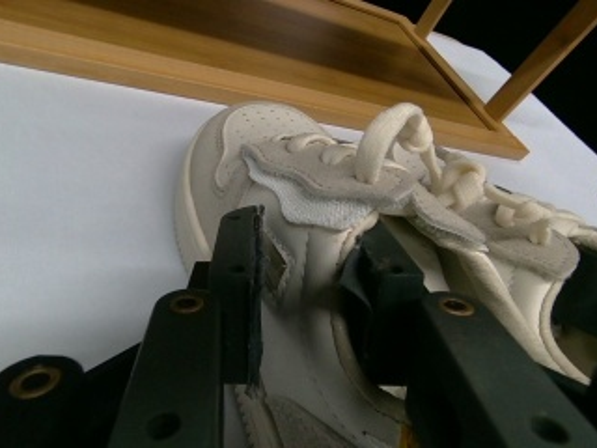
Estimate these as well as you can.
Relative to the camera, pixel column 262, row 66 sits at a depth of 10.0 in.
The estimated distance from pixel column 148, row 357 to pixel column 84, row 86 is 6.6 in.
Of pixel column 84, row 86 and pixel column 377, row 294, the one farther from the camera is pixel column 84, row 86.
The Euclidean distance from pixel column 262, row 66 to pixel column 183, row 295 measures 8.5 in.
